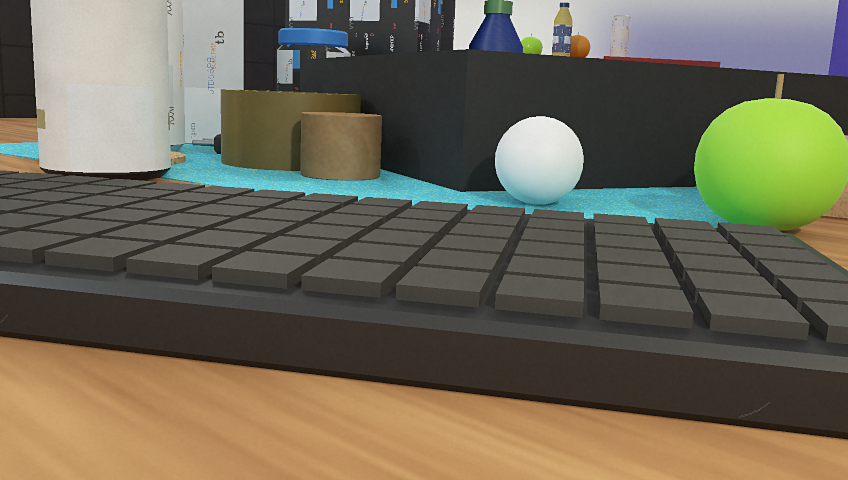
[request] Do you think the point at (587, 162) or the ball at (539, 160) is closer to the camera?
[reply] ball at (539, 160)
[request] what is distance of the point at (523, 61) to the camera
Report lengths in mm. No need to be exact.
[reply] 409
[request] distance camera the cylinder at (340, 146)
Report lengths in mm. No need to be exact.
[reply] 430
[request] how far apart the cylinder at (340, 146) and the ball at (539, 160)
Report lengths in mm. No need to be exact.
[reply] 131
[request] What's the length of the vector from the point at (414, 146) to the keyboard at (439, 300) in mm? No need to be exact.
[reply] 322
